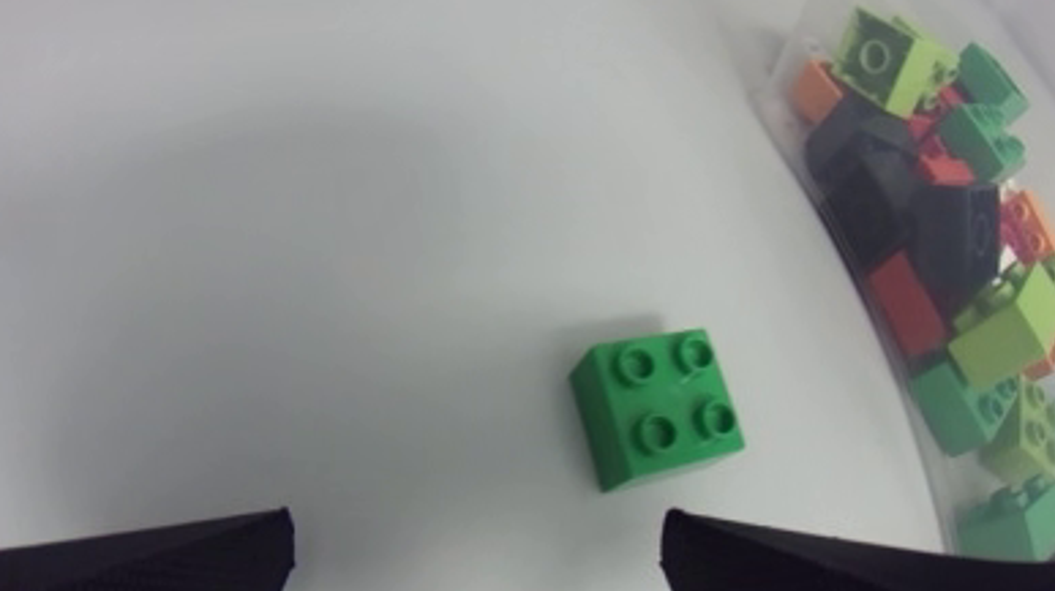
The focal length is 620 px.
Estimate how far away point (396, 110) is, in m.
0.18
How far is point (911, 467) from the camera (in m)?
0.16
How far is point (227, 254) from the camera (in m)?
0.15
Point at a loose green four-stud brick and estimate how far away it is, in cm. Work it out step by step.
Location: (661, 409)
Endpoints: (632, 338), (674, 471)
Span in the image = √((674 - 632)² + (471 - 338)²) = 139 px
Actual span ≈ 3.1 cm
Distance = focal length × actual span / span in the image = 620 × 3.1 / 139 = 13.8 cm
